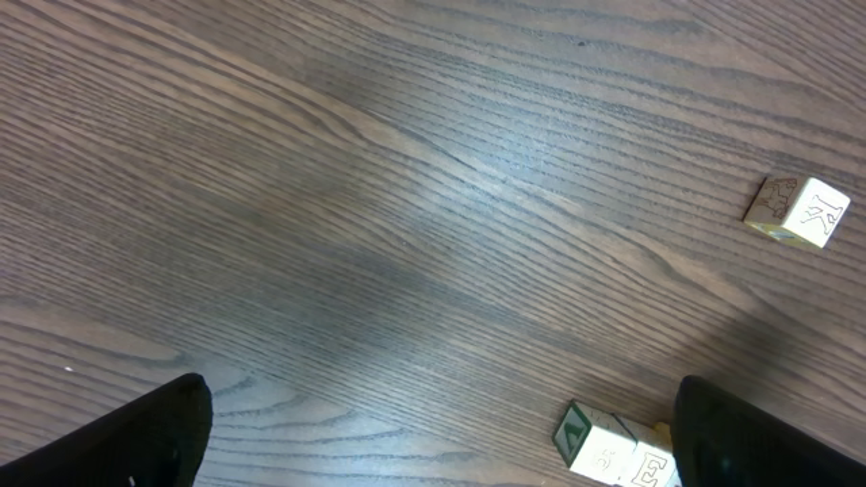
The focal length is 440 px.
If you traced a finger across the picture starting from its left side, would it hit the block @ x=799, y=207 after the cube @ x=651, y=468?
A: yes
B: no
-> A
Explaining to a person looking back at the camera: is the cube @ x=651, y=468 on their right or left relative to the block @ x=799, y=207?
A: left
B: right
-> B
